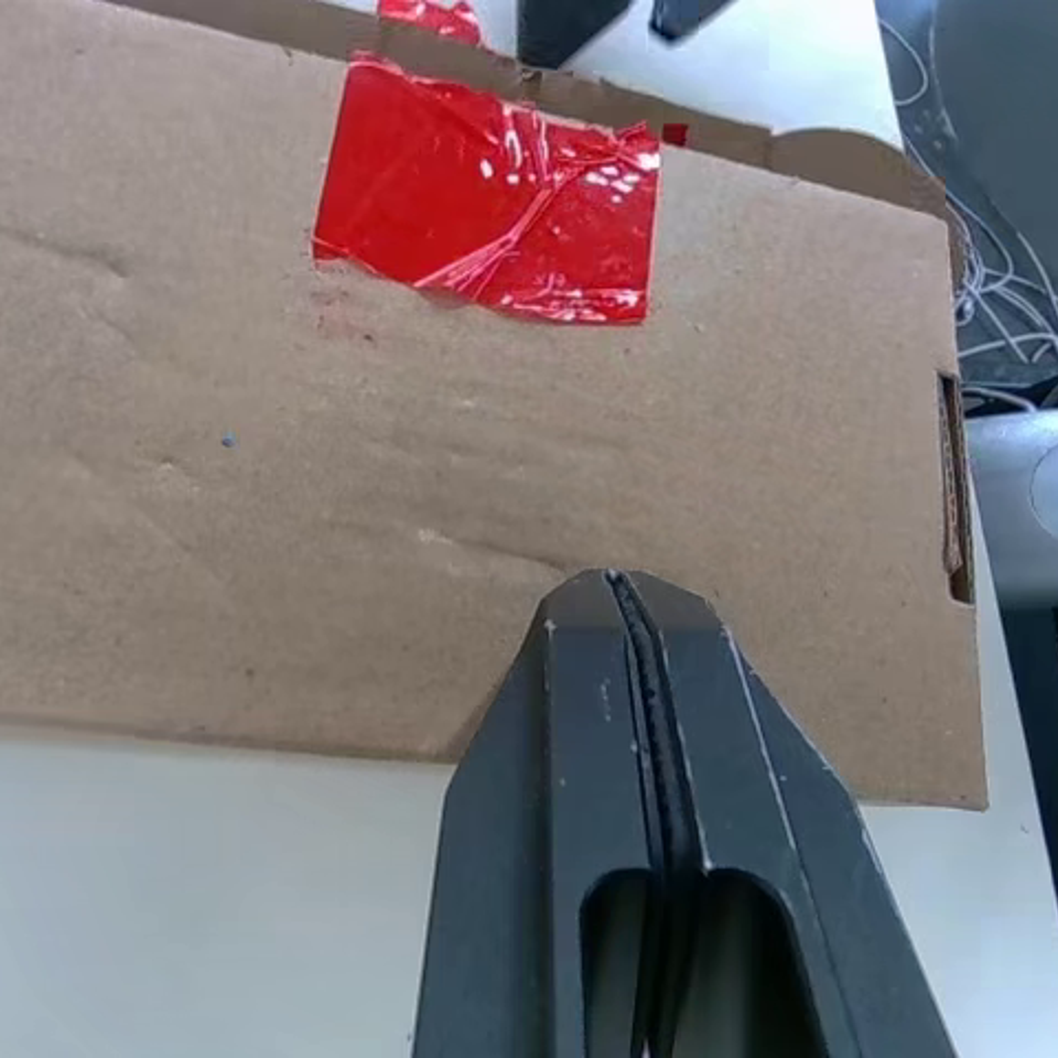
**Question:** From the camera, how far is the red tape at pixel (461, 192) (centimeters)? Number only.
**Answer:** 11.4

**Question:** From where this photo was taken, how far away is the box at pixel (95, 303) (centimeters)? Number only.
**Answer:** 10.1

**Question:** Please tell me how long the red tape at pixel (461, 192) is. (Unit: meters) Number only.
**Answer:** 0.044

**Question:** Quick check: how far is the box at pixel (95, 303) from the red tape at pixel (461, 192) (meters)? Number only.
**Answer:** 0.047

